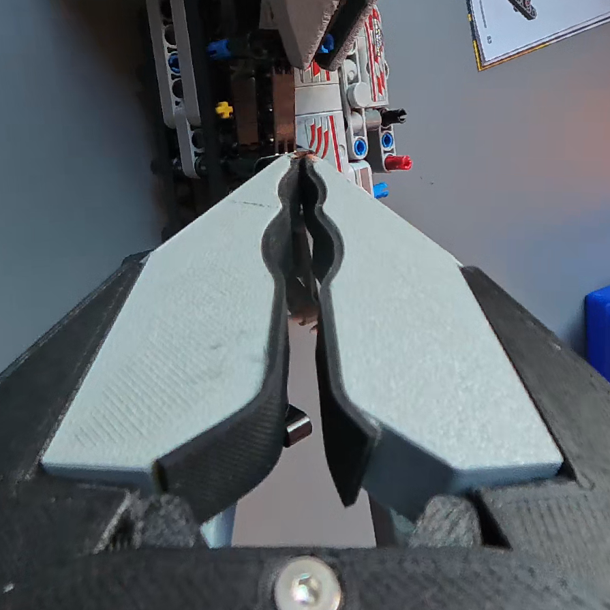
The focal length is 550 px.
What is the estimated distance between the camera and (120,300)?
89 mm

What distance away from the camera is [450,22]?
0.790ft

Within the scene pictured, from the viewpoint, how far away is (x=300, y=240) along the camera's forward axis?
137mm

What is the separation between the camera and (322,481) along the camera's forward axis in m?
0.282

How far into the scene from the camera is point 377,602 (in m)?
0.054

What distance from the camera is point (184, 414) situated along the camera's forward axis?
0.073 m

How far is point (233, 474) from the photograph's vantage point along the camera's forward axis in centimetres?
7.5

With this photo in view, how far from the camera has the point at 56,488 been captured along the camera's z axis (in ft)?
0.219
